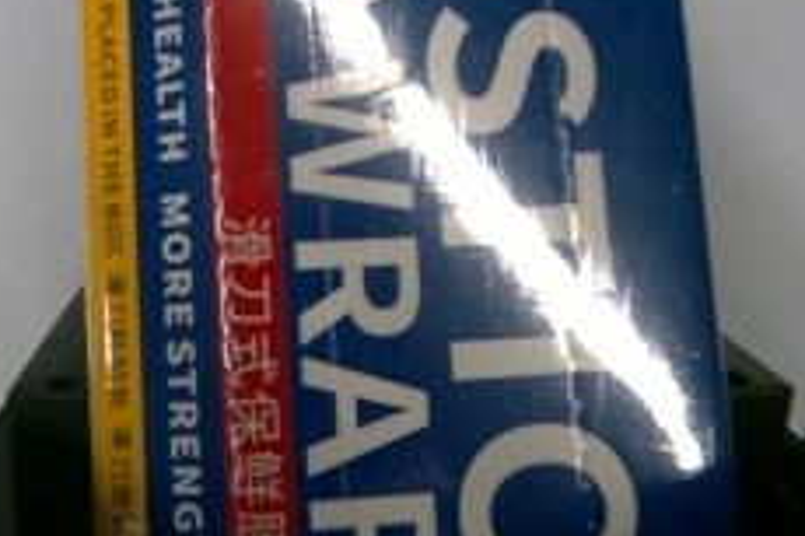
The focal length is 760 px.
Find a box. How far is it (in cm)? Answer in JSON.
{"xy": [414, 450], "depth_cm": 6.6}
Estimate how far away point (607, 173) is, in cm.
6.8
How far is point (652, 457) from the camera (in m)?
0.065
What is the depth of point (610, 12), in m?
0.069
